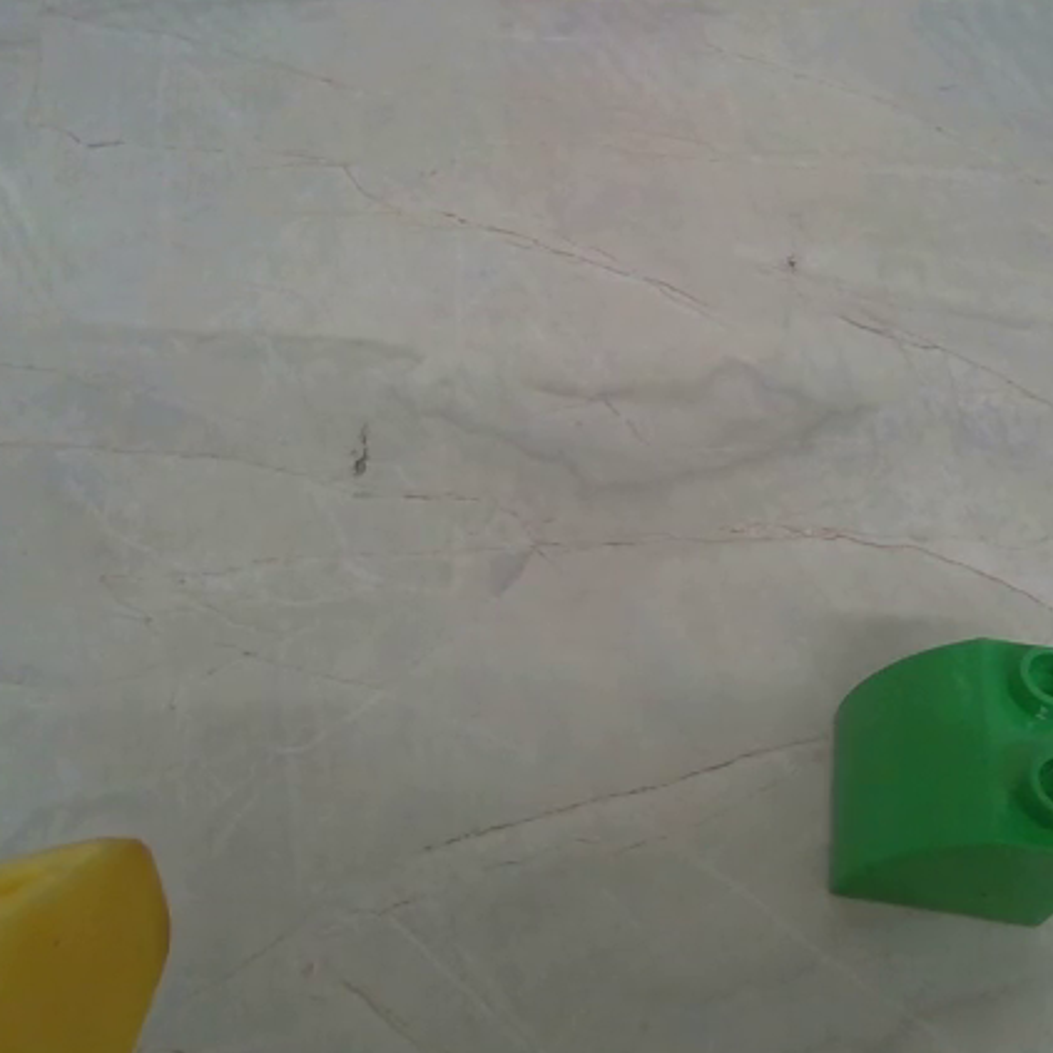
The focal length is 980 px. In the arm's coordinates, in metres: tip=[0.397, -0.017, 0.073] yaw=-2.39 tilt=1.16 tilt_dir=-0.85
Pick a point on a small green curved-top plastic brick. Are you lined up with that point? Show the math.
Small green curved-top plastic brick: pixel (972, 782)
Going straight down, the gripper lands at: (626, 1038)
Gap right in the picture ≈ 0.044 m
Gap up in the picture ≈ 0.026 m
Picture right, in the arm's axes = (cos(yaw), sin(yaw)) = (cos(-2.39), sin(-2.39)) = (-0.731, -0.683)
Picture up, in the arm's axes = (-sin(yaw), cos(yaw)) = (0.683, -0.731)
Move = gap right * picture right + gap up * picture up = 0.044 * (-0.731, -0.683) + 0.026 * (0.683, -0.731) = (-0.014, -0.049) m
Goal = tip + move = (0.397, -0.017) + (-0.014, -0.049) = (0.383, -0.066) m
Distance to move = sqrt((-0.014)^2 + (-0.049)^2) = 0.051 m
Lined up (within 0.02 m)? 0.051 >= 0.02, so no
